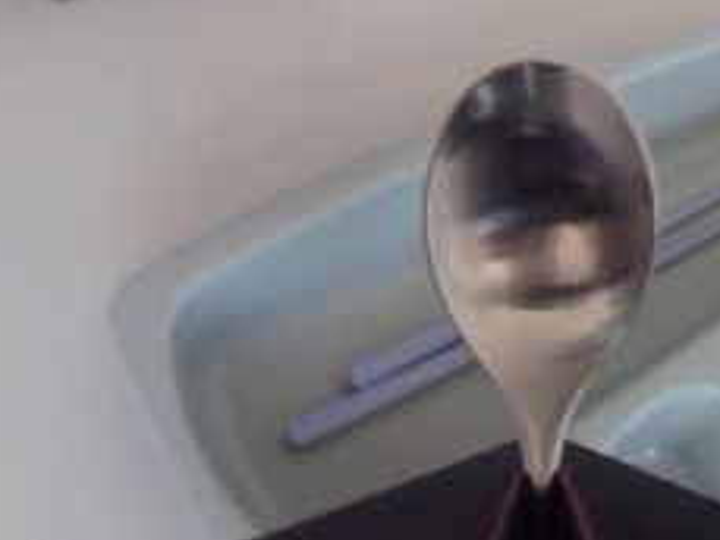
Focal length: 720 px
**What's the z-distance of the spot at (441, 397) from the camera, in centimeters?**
~19.4 centimeters

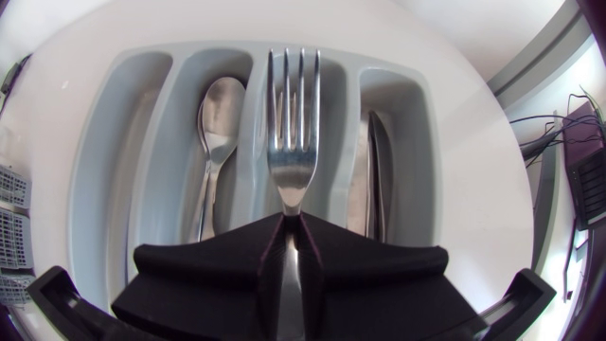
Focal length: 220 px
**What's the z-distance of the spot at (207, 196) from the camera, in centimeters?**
~15.7 centimeters

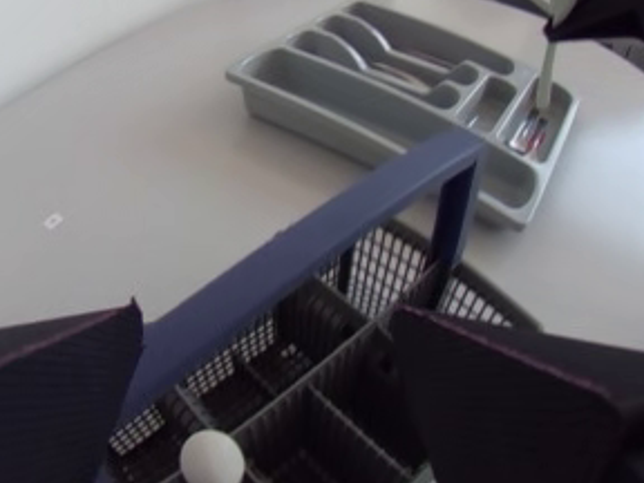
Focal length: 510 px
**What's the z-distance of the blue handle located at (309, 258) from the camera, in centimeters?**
~15.7 centimeters

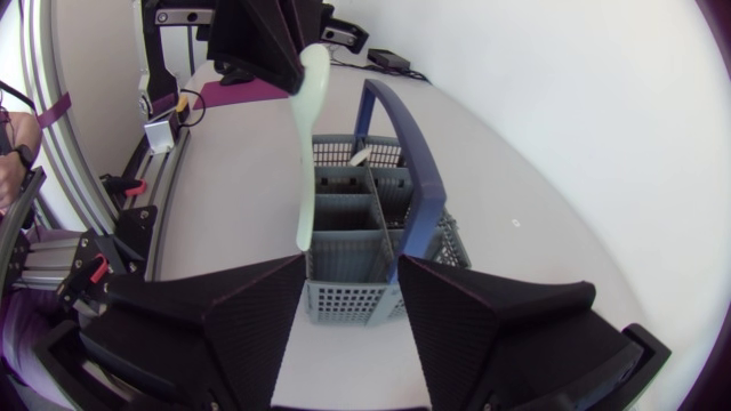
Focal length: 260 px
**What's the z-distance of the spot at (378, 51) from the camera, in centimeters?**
~116.4 centimeters

